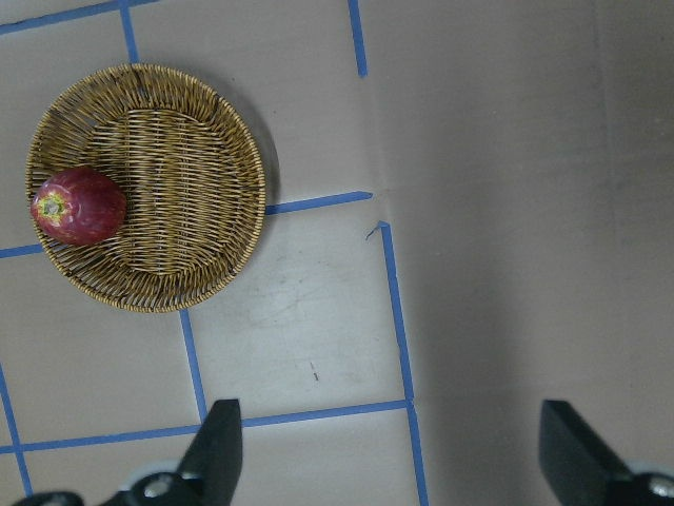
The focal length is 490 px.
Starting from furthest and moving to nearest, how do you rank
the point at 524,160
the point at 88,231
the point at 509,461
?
1. the point at 509,461
2. the point at 524,160
3. the point at 88,231

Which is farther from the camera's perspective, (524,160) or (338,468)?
(338,468)

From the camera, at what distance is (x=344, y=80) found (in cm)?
50.6

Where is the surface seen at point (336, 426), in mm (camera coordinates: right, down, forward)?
(-6, 196, 548)

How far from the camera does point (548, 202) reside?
508 mm

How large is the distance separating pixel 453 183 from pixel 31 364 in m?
0.518

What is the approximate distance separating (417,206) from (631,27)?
0.903 ft

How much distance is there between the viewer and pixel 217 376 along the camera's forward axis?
1.802 feet

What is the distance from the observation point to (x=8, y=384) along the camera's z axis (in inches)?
22.19

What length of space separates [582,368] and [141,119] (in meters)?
0.541

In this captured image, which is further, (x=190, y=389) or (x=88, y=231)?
(x=190, y=389)

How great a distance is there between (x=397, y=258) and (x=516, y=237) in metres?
0.127

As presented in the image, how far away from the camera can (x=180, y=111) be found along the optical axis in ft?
1.662

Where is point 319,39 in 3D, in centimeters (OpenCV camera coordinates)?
(-2.3, -21.9, 50.2)

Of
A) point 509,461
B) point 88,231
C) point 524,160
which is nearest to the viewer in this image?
point 88,231

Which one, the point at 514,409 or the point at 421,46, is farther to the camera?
the point at 514,409

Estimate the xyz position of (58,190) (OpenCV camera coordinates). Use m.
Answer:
(-0.266, -0.058, 0.456)

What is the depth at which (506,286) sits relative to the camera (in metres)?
0.520

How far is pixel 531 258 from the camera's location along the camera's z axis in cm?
51.6

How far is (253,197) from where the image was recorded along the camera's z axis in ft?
1.651

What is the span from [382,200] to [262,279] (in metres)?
0.156

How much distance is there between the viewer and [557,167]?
1.653ft

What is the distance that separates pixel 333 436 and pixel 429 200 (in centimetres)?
28.4
